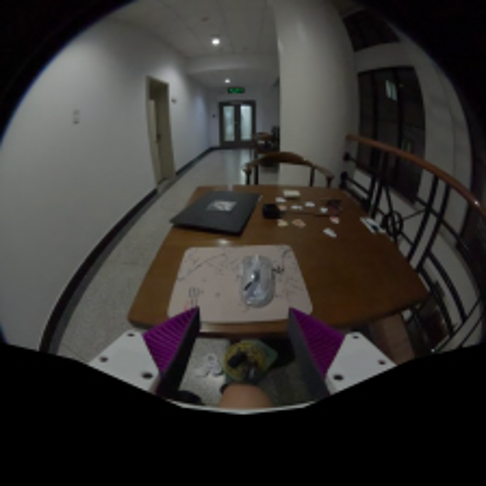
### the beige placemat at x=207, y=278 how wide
26.2 centimeters.

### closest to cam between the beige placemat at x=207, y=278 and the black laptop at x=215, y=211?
The beige placemat.

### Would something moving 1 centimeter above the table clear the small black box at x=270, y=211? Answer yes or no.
No.

